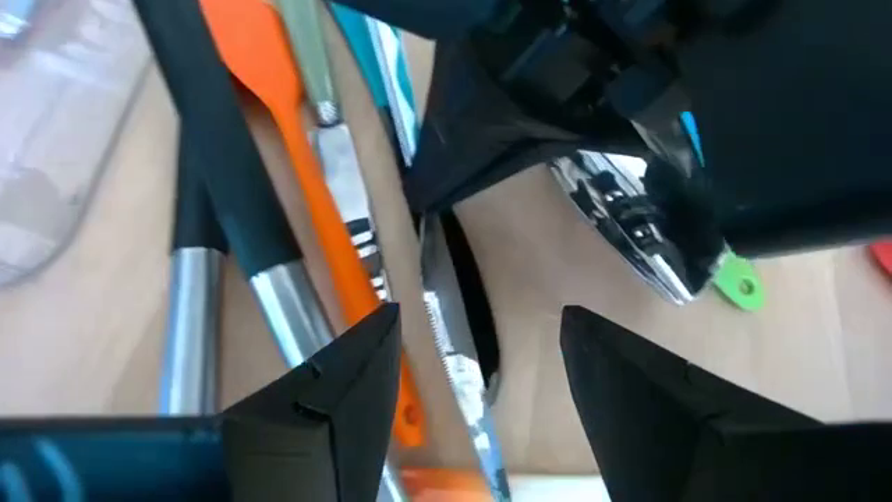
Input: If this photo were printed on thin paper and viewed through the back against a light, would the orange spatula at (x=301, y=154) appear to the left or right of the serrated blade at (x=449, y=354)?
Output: right
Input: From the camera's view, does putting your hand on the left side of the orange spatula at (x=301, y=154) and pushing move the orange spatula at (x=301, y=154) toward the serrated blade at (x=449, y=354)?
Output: yes
